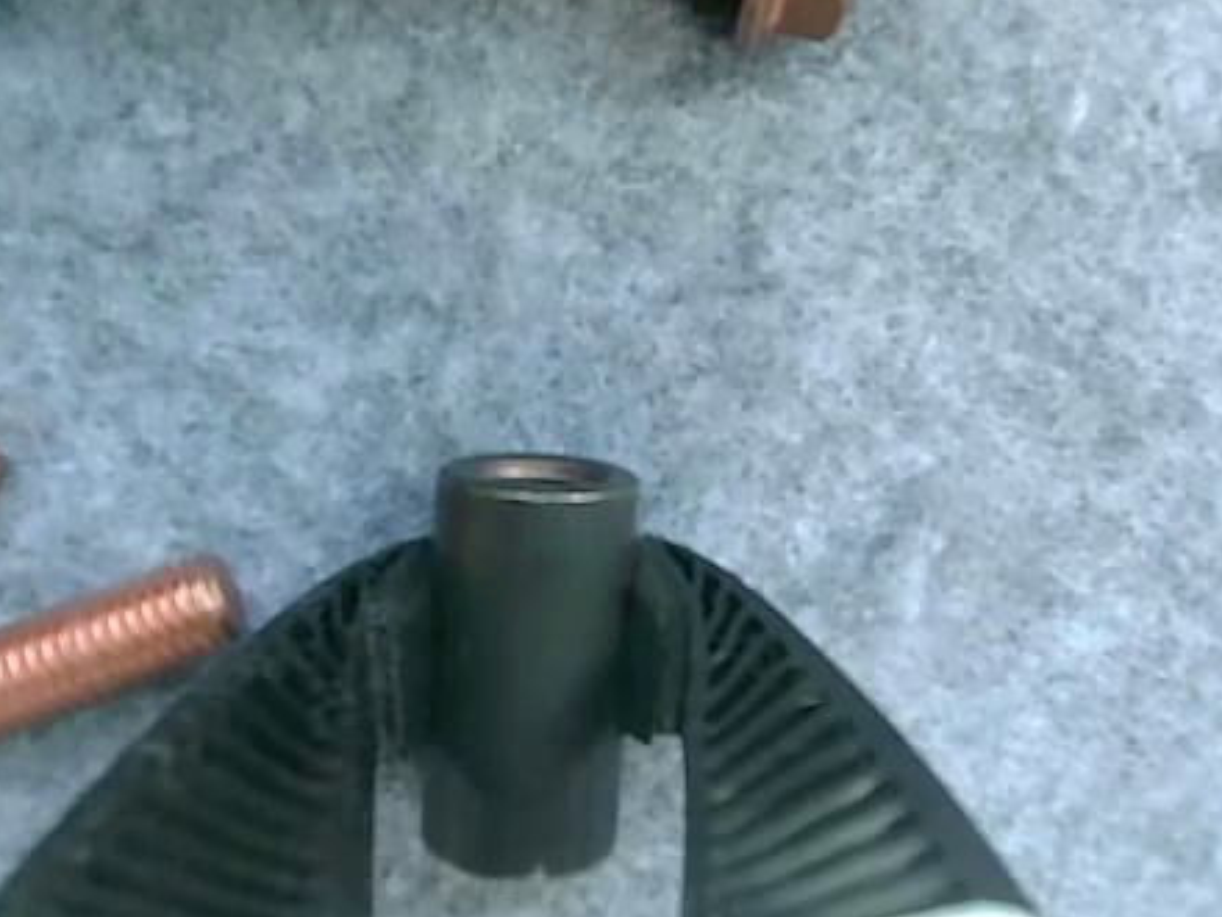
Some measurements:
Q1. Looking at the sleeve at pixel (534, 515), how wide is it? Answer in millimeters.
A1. I'd estimate 17 millimeters.

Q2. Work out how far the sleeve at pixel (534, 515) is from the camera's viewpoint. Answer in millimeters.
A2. The camera is 111 millimeters from the sleeve at pixel (534, 515).

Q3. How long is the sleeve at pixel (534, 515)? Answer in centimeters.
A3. About 4.1 centimeters.

